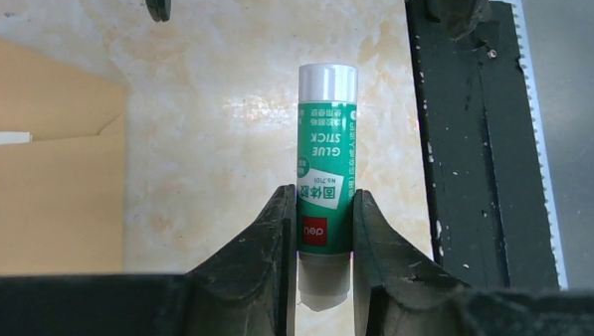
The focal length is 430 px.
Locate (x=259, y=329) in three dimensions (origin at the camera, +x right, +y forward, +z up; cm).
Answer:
(-0.6, 7.2, -2.6)

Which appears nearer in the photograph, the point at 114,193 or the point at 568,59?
the point at 114,193

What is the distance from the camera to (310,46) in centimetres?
34.6

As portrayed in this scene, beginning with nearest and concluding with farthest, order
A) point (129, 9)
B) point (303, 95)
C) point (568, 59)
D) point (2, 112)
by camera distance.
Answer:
point (303, 95), point (2, 112), point (129, 9), point (568, 59)

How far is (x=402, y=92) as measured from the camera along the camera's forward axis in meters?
0.363

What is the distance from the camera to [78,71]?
11.59 inches

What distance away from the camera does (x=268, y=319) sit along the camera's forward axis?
82 mm

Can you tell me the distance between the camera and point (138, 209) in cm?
29.3

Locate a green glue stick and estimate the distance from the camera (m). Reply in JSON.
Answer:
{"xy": [326, 156], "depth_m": 0.133}

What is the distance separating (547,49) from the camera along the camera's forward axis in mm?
413

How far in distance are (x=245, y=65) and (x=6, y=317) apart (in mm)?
309

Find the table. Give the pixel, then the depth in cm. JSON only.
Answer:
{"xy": [234, 57], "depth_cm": 32.7}

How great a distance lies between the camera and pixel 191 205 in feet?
0.992

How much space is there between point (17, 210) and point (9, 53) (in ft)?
0.334

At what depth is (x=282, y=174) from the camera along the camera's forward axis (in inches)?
12.71

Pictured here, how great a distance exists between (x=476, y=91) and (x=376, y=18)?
0.113 m

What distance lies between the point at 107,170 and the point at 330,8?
0.216 meters

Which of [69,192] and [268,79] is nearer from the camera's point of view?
[69,192]

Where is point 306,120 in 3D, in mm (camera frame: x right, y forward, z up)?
(3, 135, 15)
